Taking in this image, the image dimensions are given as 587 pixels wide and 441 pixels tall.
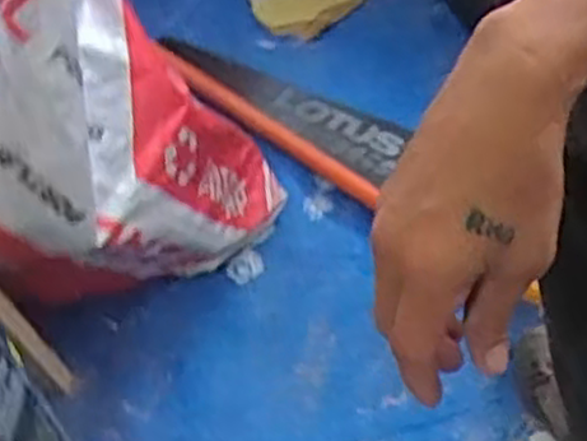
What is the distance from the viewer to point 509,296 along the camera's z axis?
1.264 ft

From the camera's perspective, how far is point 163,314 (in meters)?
0.859

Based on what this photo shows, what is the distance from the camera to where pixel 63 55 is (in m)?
0.701

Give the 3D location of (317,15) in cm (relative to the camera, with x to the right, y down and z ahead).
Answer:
(3.1, -23.2, 108.3)

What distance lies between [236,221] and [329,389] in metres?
0.182

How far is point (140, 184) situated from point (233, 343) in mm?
167

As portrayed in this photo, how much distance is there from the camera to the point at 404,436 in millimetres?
755

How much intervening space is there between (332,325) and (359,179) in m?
0.171

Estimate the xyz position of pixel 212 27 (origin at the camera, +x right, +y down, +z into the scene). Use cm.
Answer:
(-8.7, -21.5, 108.1)

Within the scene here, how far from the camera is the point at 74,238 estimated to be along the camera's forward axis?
736 millimetres

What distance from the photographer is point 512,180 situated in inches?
14.27

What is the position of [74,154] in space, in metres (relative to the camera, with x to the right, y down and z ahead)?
(-0.160, -0.048, 0.729)

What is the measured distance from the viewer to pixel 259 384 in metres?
0.811

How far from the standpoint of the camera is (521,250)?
37.2cm

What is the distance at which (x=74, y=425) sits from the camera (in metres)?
0.791

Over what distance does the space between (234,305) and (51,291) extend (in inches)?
6.14
